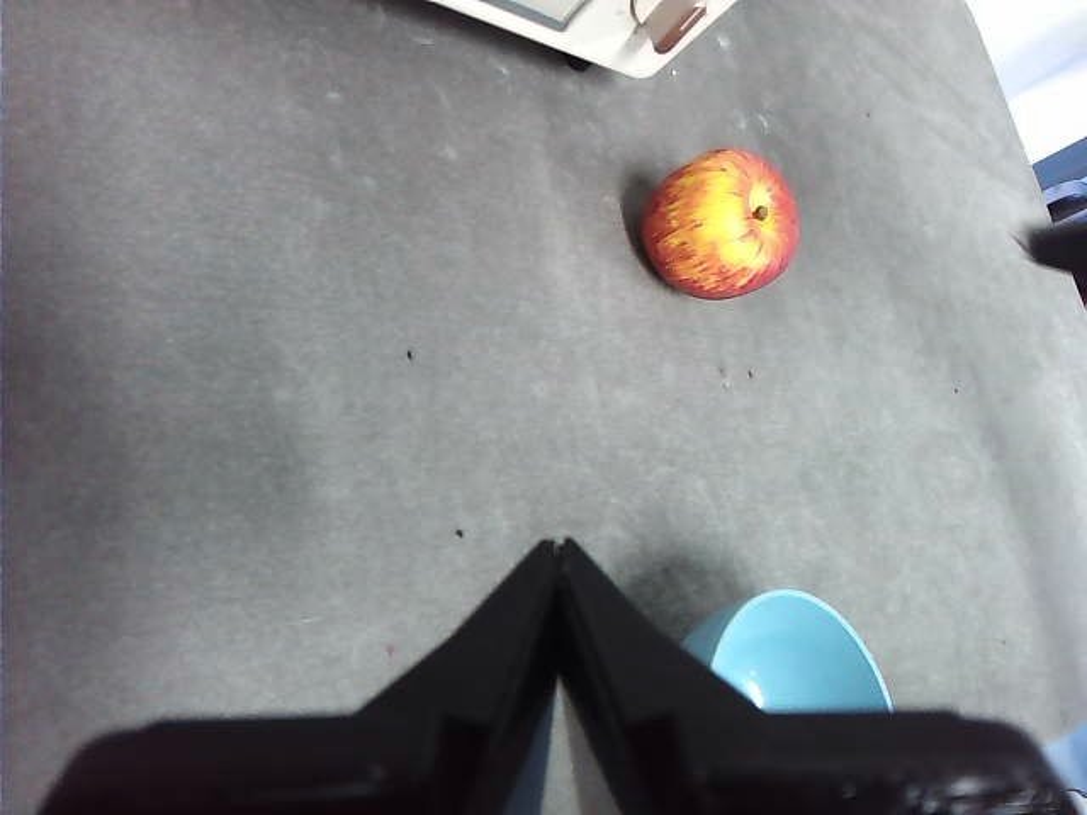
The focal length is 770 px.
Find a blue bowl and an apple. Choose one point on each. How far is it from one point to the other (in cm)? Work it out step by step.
Blue bowl: at (778, 646), depth ≈ 34.4 cm
Apple: at (719, 221), depth ≈ 38.2 cm
Gap across the image ≈ 19.9 cm
Depth gap = 38.2 - 34.4 = 3.8 cm
Straight-line distance = √(gap across the image² + depth gap²) = √(19.9² + 3.8²) = 20.3 cm
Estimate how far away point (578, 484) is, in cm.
33.7
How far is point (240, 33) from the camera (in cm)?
30.5
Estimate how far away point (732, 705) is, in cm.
7.9
